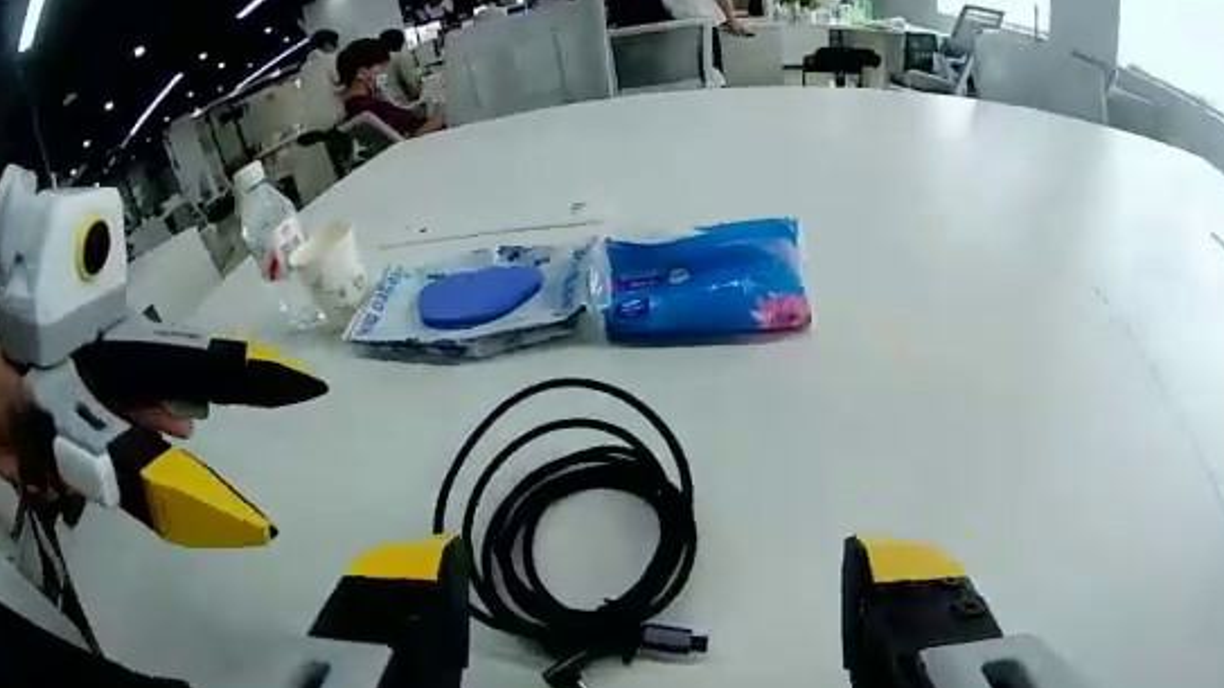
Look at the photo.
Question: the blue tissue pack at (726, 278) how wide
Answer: About 76 millimeters

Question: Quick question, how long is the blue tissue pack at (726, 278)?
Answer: About 131 millimeters

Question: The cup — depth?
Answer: About 347 millimeters

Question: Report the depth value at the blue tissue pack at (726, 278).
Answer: About 309 millimeters

